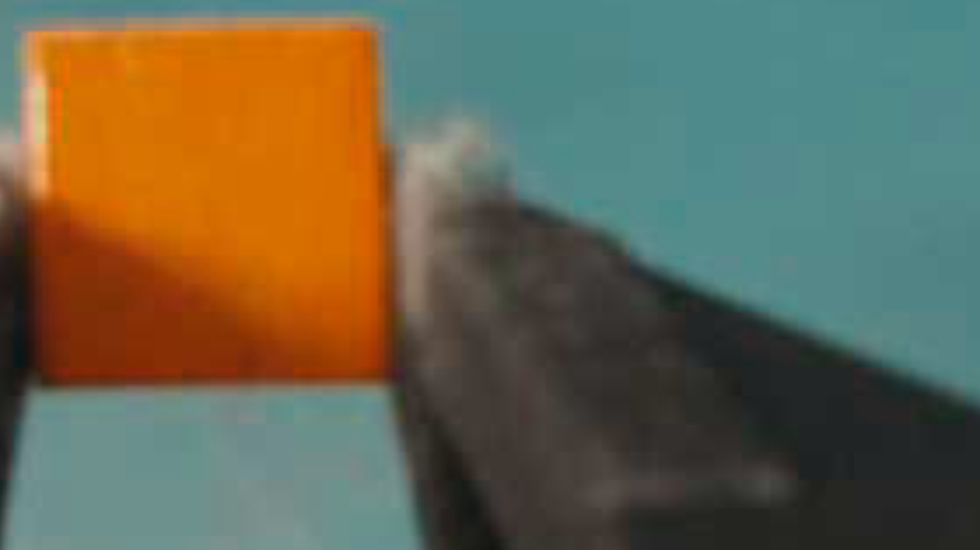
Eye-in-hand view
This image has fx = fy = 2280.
Seen from the camera, the block @ (x=208, y=197) lies at a depth of 15.2 centimetres.
Width-wise, the block @ (x=208, y=197) comes in at 2.4 centimetres.
